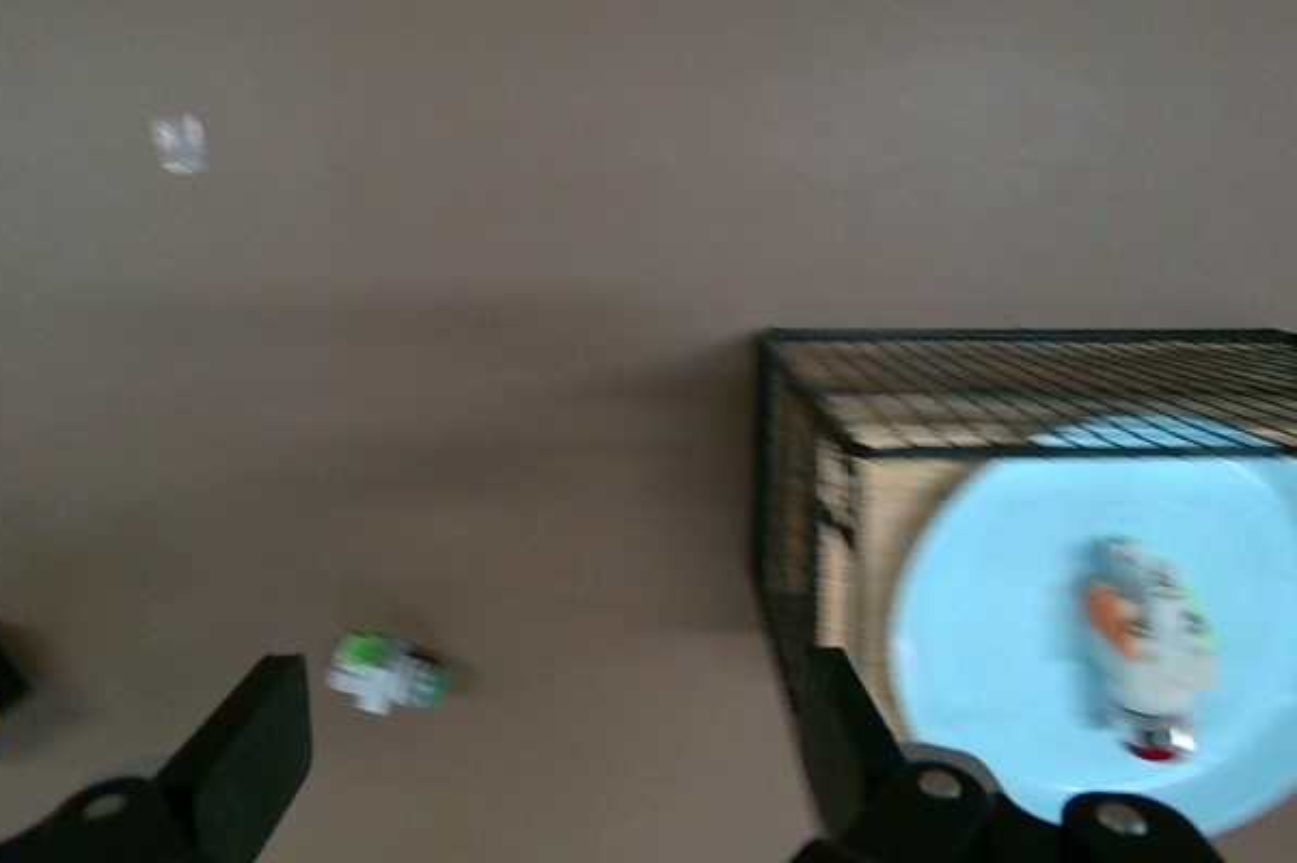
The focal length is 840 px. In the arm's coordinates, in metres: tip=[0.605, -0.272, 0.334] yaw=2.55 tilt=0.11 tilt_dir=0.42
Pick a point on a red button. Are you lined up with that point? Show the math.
Red button: pixel (1153, 754)
Going straight down, the gripper lands at: (630, 351)
Error right in the image ~ 0.225 m
Error up in the image ~ -0.145 m
Image right, in the arm's axes = (cos(yaw), sin(yaw)) = (cos(2.55), sin(2.55)) = (-0.830, 0.558)
Image up, in the arm's axes = (-sin(yaw), cos(yaw)) = (-0.558, -0.830)
Move = error right * image right + error up * image up = 0.225 * (-0.830, 0.558) + (-0.145) * (-0.558, -0.830) = (-0.106, 0.246) m
New position = tip + move = (0.605, -0.272) + (-0.106, 0.246) = (0.499, -0.026) m
Distance to move = sqrt((-0.106)**2 + 0.246**2) = 0.268 m
Lined up (within 0.02 m)? 0.268 >= 0.02, so no
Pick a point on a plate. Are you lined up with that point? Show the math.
Plate: pixel (995, 628)
Going straight down, the gripper lands at: (630, 351)
Error right in the image ~ 0.159 m
Error up in the image ~ -0.091 m
Image right, in the arm's axes = (cos(yaw), sin(yaw)) = (cos(2.55), sin(2.55)) = (-0.830, 0.558)
Image up, in the arm's axes = (-sin(yaw), cos(yaw)) = (-0.558, -0.830)
Move = error right * image right + error up * image up = 0.159 * (-0.830, 0.558) + (-0.091) * (-0.558, -0.830) = (-0.081, 0.164) m
New position = tip + move = (0.605, -0.272) + (-0.081, 0.164) = (0.524, -0.108) m
Distance to move = sqrt((-0.081)**2 + 0.164**2) = 0.183 m
Lined up (within 0.02 m)? 0.183 >= 0.02, so no
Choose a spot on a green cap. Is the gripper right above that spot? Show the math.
Green cap: pixel (372, 650)
Going straight down, the gripper lands at: (630, 351)
Error right in the image ~ -0.167 m
Error up in the image ~ -0.187 m
Image right, in the arm's axes = (cos(yaw), sin(yaw)) = (cos(2.55), sin(2.55)) = (-0.830, 0.558)
Image up, in the arm's axes = (-sin(yaw), cos(yaw)) = (-0.558, -0.830)
Move = error right * image right + error up * image up = -0.167 * (-0.830, 0.558) + (-0.187) * (-0.558, -0.830) = (0.243, 0.062) m
New position = tip + move = (0.605, -0.272) + (0.243, 0.062) = (0.848, -0.210) m
Distance to move = sqrt(0.243**2 + 0.062**2) = 0.251 m
Lined up (within 0.02 m)? 0.251 >= 0.02, so no
